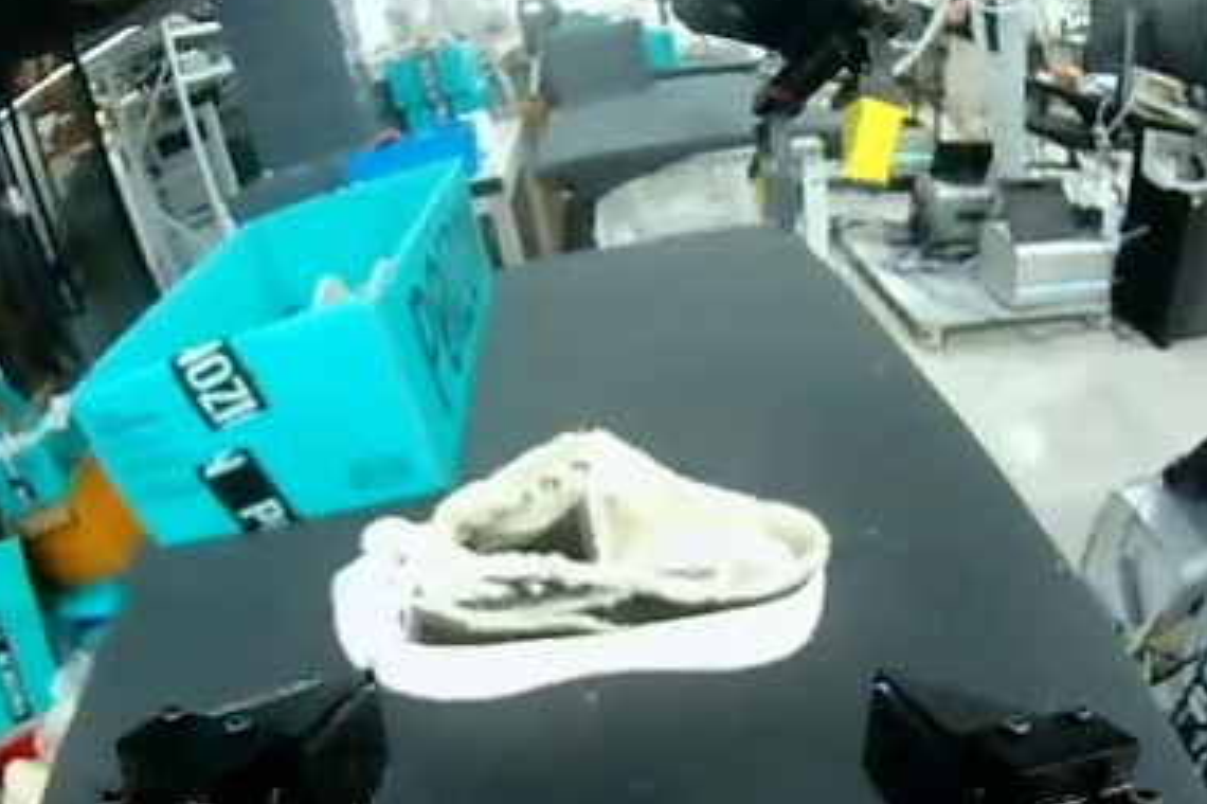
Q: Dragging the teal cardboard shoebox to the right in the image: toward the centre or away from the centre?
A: toward the centre
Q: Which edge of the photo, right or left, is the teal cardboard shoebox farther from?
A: right
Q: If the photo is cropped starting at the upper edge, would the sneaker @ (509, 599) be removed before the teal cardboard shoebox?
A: no
